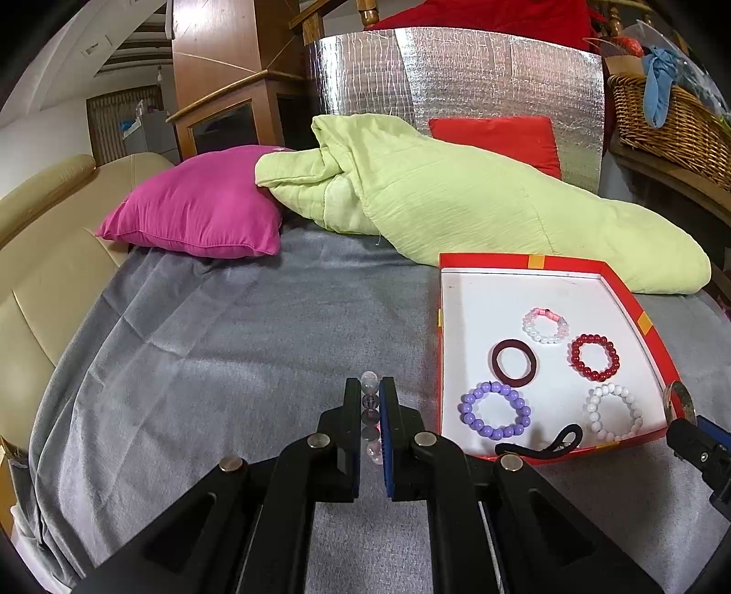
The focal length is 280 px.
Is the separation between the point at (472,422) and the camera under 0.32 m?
Yes
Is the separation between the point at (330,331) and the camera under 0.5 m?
Yes
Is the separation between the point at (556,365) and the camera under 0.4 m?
Yes
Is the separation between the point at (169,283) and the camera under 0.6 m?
Yes
